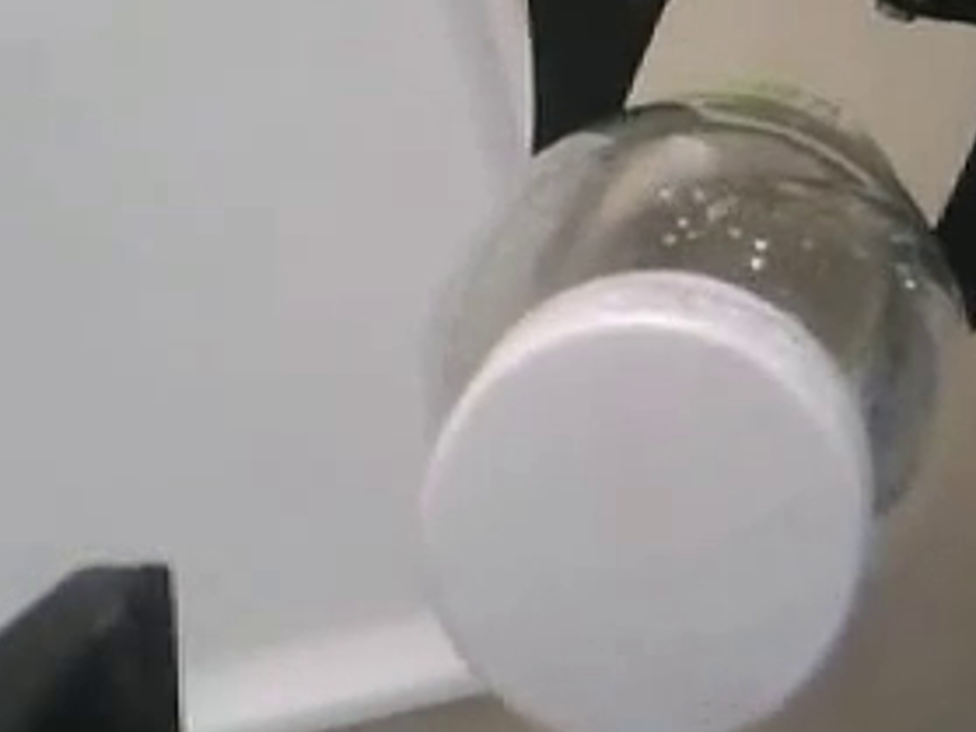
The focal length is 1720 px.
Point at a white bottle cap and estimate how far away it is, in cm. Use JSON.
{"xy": [652, 467], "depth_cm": 14.7}
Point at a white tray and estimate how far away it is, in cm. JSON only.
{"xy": [99, 1], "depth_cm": 40.9}
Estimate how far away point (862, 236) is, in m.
0.200
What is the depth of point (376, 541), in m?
0.393
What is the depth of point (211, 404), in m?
0.401
